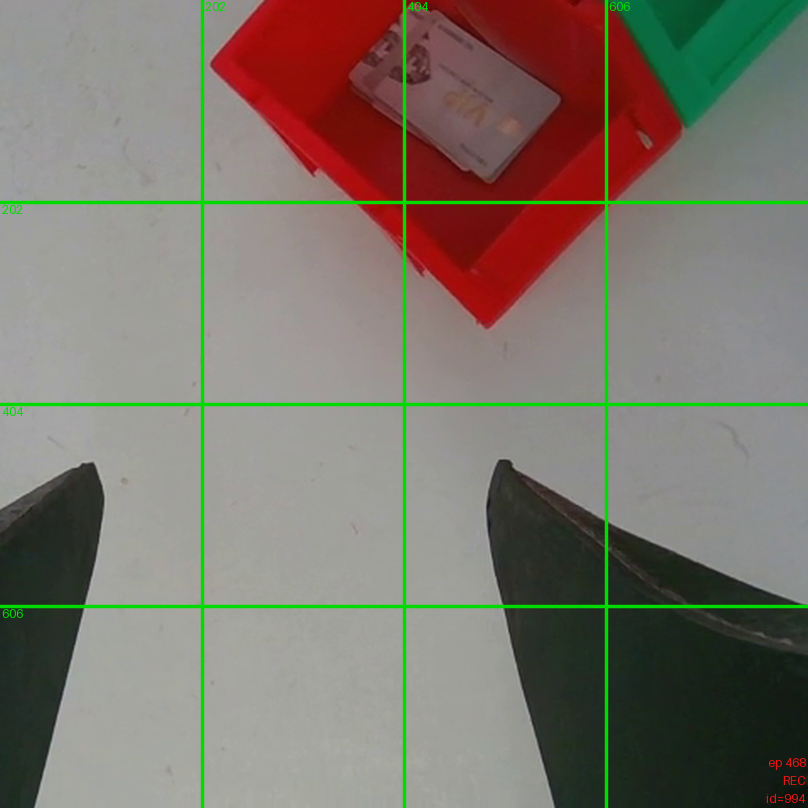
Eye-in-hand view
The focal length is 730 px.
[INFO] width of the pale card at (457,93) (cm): 6
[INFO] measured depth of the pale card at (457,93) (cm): 37
